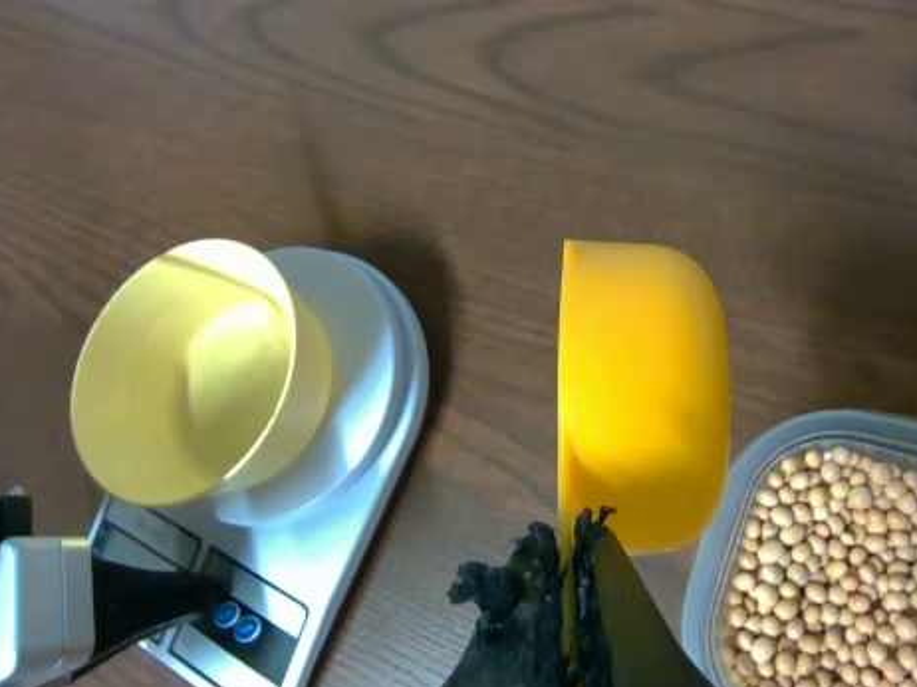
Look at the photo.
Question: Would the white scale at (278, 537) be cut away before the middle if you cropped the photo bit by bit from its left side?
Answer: yes

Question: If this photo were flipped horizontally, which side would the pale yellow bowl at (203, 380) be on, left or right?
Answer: right

